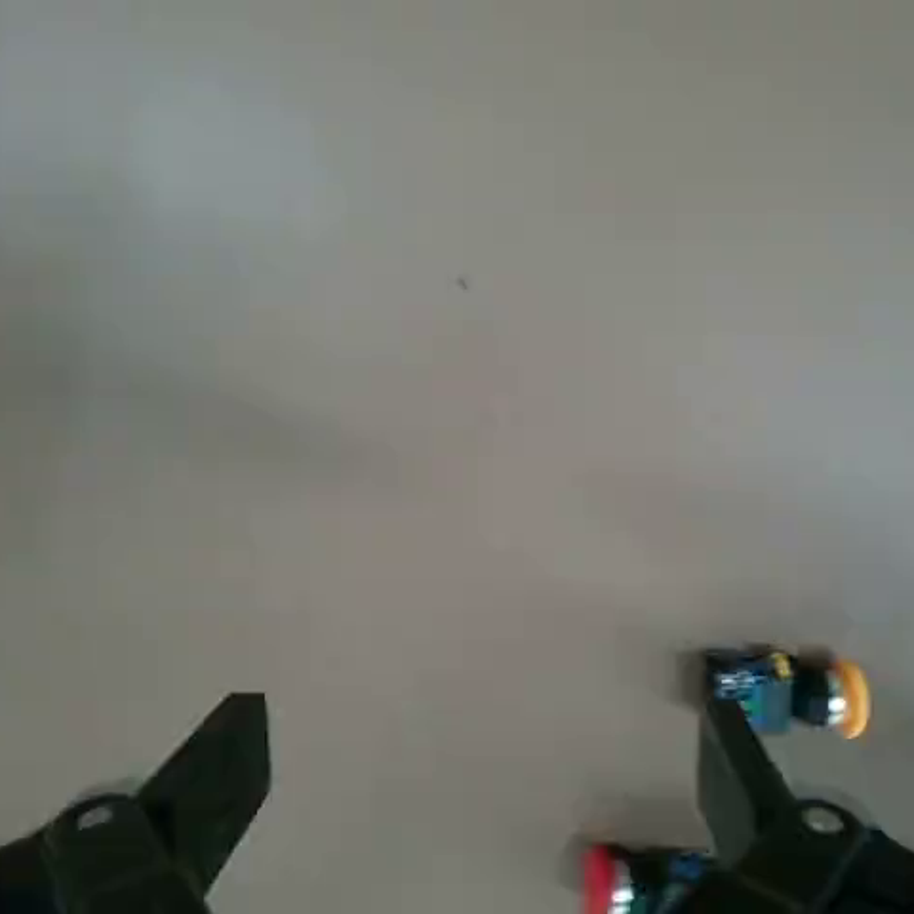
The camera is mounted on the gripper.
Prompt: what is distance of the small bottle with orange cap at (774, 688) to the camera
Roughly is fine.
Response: 15 inches

